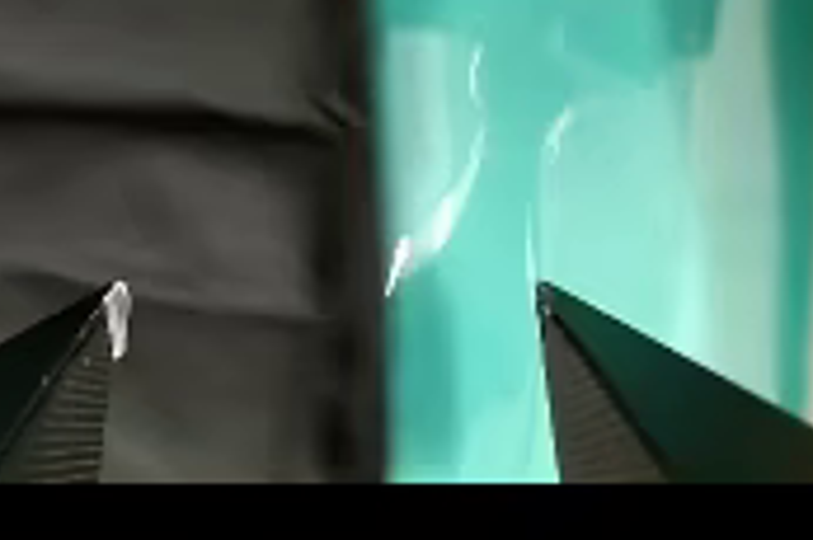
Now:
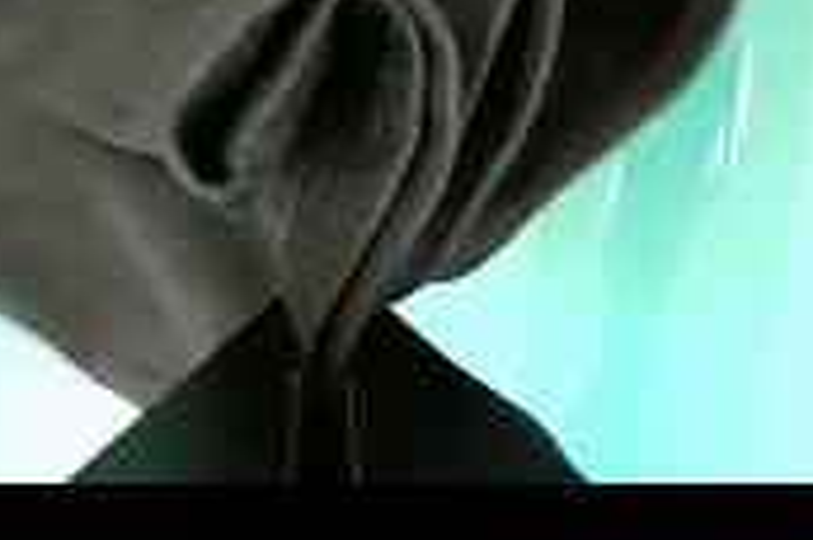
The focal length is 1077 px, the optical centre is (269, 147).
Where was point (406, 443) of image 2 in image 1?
on the gripper
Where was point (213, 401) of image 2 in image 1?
on the gripper
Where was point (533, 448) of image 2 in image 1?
on the gripper
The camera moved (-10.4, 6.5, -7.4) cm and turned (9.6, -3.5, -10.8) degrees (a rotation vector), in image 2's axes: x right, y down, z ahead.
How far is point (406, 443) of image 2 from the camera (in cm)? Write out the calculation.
Match in image 1: it moves with the camera, so can't triangulate
Depth by eye ≈ 13.4 cm
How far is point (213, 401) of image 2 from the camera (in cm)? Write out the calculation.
Match in image 1: it moves with the camera, so can't triangulate
Depth by eye ≈ 14.6 cm
